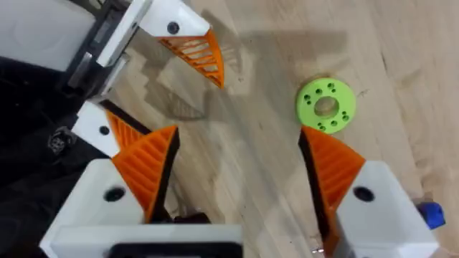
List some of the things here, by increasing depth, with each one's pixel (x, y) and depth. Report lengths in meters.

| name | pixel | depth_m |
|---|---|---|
| green plastic ring | [343, 112] | 0.408 |
| blue plastic object | [432, 212] | 0.437 |

